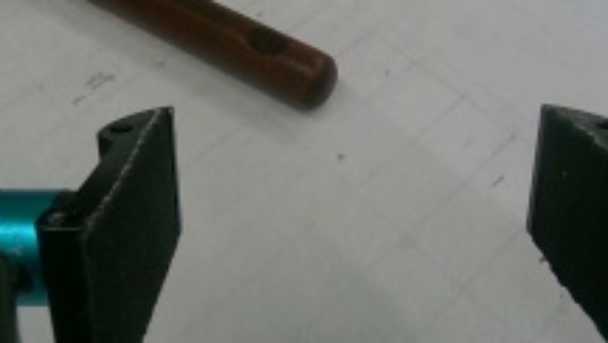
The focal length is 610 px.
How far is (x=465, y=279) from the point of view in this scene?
6.16 inches

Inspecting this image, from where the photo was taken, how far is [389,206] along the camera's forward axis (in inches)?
6.63

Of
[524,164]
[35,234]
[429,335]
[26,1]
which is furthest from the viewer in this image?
[26,1]

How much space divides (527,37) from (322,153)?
3.20 inches

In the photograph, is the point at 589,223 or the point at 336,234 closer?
the point at 589,223

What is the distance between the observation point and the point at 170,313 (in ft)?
0.51

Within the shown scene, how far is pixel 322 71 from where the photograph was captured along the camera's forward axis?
178 millimetres

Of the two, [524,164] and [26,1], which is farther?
[26,1]

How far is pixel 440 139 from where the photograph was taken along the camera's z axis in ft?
0.59

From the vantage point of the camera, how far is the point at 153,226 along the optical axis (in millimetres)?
89

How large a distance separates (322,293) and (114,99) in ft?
0.30

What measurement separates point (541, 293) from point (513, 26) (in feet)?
0.30

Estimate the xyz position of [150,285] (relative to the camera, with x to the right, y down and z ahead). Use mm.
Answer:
(-22, 16, 88)

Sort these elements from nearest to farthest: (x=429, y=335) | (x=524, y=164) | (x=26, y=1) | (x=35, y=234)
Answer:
(x=35, y=234) < (x=429, y=335) < (x=524, y=164) < (x=26, y=1)

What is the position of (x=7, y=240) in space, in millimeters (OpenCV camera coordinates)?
(-36, 8, 74)

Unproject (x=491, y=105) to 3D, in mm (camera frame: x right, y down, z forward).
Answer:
(57, -20, 185)

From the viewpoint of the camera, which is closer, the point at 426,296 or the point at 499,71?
the point at 426,296

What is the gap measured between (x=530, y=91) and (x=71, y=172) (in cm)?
14.0

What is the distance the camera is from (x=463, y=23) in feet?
0.67

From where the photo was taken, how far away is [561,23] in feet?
0.66

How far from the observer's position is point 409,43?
0.20 m

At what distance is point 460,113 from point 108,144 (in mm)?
122

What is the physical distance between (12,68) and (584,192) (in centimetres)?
18.1
